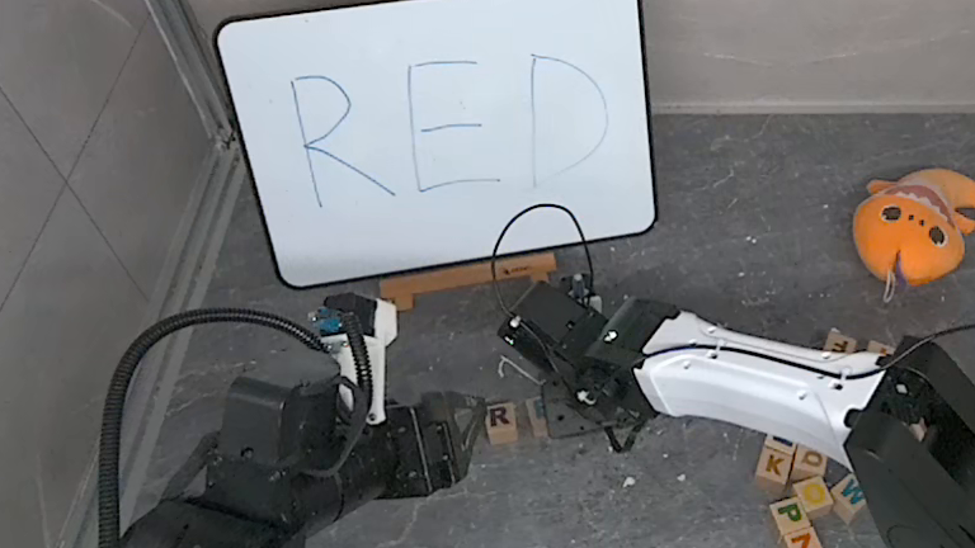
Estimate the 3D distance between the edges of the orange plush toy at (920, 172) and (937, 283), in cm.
13.0
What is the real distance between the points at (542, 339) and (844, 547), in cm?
36.8
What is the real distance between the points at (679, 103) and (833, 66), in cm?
21.1
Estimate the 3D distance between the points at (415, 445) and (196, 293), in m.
0.57
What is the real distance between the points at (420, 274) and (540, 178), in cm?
16.5
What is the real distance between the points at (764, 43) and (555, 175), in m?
0.37
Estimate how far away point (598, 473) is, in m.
0.92
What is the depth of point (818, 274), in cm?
107.4
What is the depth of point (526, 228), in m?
0.77
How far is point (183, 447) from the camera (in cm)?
94.4
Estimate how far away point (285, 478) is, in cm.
53.0
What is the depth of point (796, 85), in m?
1.25
